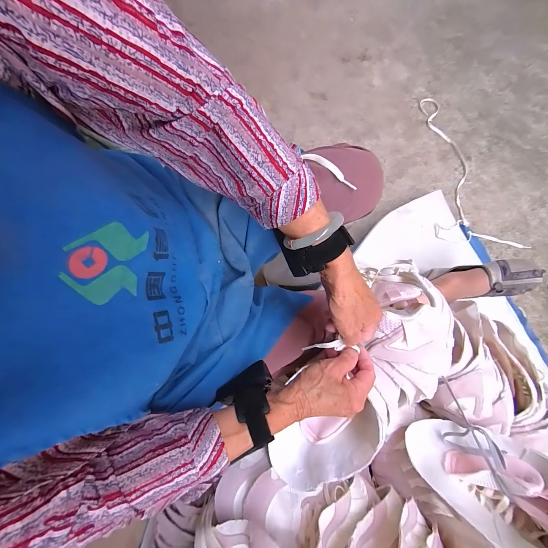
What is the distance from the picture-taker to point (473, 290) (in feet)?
1.961

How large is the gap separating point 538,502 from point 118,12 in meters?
0.775

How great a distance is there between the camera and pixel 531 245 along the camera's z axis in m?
0.750

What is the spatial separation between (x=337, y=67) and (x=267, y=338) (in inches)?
40.80

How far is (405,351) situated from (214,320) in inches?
10.21

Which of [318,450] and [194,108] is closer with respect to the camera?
[194,108]

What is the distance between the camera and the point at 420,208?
0.736 metres

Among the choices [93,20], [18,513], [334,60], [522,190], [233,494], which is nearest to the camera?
[93,20]

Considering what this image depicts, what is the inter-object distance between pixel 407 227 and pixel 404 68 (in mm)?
637

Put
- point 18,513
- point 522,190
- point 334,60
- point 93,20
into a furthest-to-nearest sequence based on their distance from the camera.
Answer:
point 334,60 → point 522,190 → point 18,513 → point 93,20

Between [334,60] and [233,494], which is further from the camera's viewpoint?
[334,60]

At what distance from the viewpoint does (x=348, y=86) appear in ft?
3.037

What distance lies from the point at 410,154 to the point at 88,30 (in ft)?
3.058

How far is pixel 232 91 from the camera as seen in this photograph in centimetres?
19.0

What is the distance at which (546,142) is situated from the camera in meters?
0.835

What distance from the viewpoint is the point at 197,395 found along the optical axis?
32.7cm

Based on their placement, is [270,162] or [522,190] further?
[522,190]

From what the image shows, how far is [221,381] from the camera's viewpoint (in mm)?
343

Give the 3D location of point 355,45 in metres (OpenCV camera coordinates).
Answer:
(0.303, -0.847, 0.951)

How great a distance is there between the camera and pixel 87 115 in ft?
0.714

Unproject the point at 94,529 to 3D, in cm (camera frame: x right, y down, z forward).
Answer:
(-14.3, 20.5, 20.5)

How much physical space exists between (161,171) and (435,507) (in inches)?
29.68

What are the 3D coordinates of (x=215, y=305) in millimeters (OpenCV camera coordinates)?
(-81, 44, 354)
